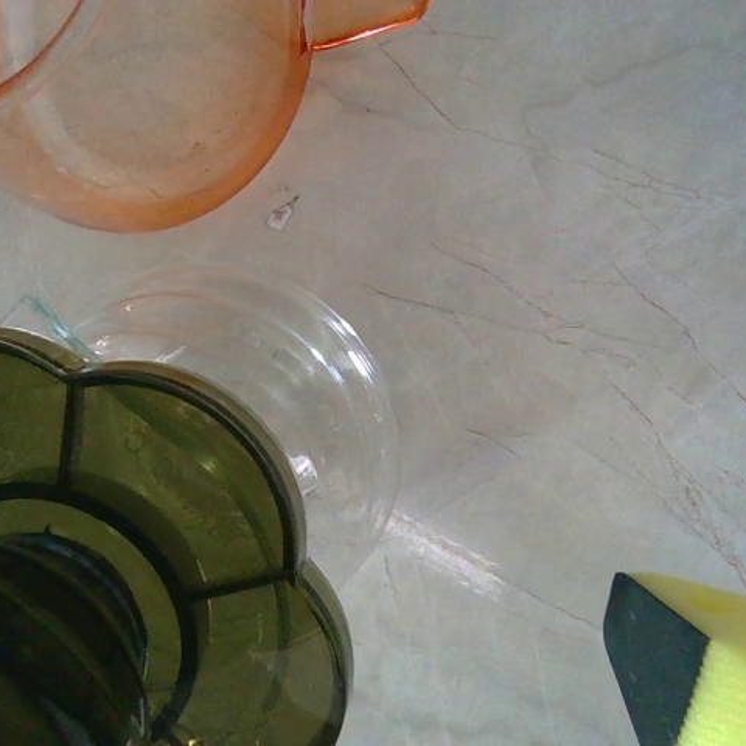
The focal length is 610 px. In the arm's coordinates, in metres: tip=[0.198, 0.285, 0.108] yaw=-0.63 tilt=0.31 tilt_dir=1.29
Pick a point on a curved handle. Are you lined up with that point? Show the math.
Curved handle: at (339, 30)
Spot straight below the gripper: (344, 605)
Offset right in the picture ≈ -0.010 m
Offset up in the picture ≈ 0.114 m
Picture right, in the arm's axes = (cos(yaw), sin(yaw)) = (cos(-0.63), sin(-0.63)) = (0.808, -0.589)
Picture up, in the arm's axes = (-sin(yaw), cos(yaw)) = (0.589, 0.808)
Move = offset right × picture right + offset up × picture up = -0.010 × (0.808, -0.589) + 0.114 × (0.589, 0.808) = (0.059, 0.098) m
Target = tip + move = (0.198, 0.285) + (0.059, 0.098) = (0.257, 0.383) m
Length of the move = √(0.059² + 0.098²) = 0.114 m
Lined up (within 0.02 m)? 0.114 ≥ 0.02, so no
